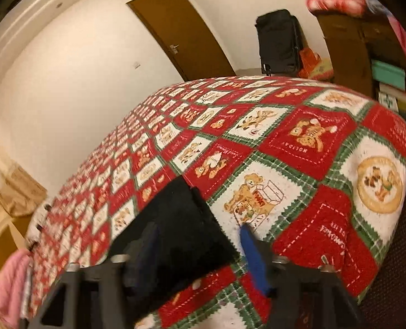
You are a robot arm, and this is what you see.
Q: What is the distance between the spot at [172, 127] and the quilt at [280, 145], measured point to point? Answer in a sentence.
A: The real-world distance between the spot at [172, 127] and the quilt at [280, 145] is approximately 42 cm.
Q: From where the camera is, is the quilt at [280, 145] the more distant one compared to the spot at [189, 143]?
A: No
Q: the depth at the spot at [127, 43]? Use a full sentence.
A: The camera's distance to the spot at [127, 43] comes out to 176 cm.
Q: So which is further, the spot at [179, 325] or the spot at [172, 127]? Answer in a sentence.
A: As for the spot at [179, 325] and the spot at [172, 127], the farther away is the spot at [172, 127].
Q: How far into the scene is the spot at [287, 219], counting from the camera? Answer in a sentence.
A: From where the picture was taken, the spot at [287, 219] is about 11 cm away.
